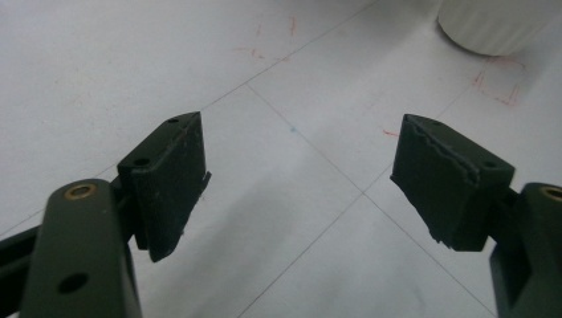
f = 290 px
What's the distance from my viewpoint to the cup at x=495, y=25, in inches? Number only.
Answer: 6.8
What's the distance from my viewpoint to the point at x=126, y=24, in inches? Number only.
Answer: 7.3
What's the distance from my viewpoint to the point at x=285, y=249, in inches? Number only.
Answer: 5.0
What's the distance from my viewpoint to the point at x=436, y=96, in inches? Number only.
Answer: 7.0
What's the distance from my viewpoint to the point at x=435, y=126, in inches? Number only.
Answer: 3.6
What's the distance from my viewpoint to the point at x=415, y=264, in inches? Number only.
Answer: 5.1
